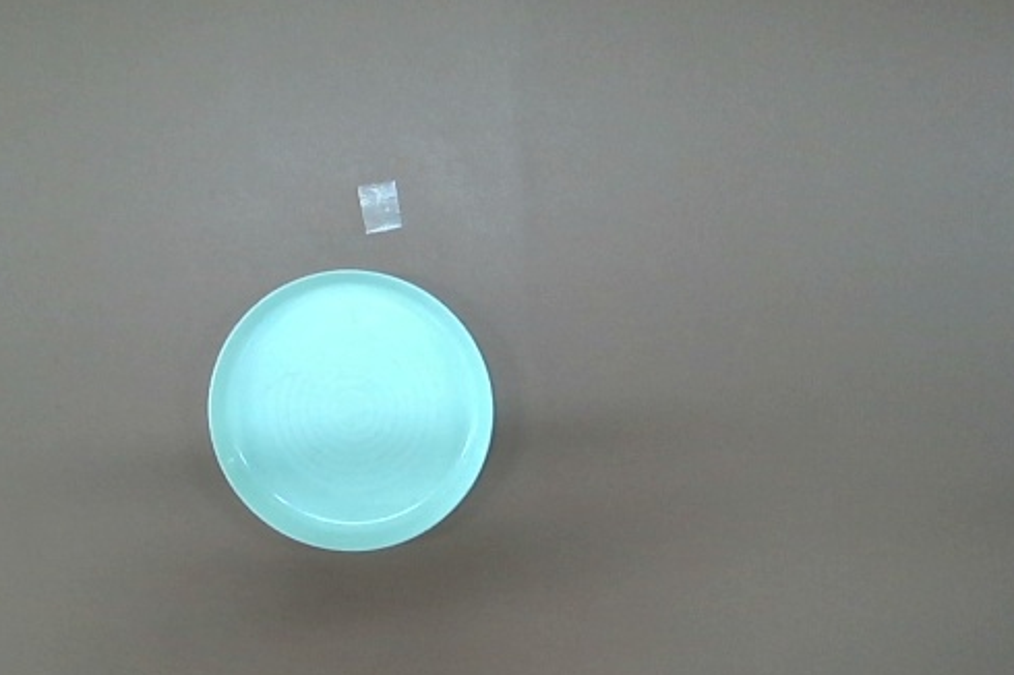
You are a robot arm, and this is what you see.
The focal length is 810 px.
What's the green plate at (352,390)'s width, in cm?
Looks like 18 cm.
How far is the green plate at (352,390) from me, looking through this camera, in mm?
Roughly 533 mm.
